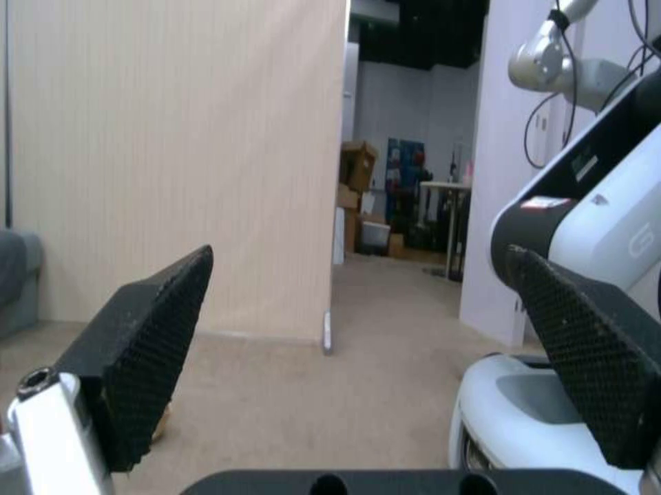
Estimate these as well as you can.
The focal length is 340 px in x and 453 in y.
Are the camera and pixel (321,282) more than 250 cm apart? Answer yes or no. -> No.
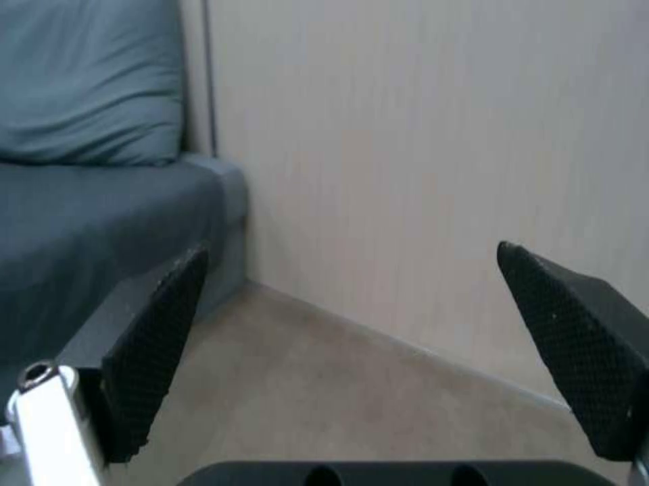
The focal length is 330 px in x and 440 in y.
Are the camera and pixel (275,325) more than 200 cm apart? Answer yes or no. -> No.
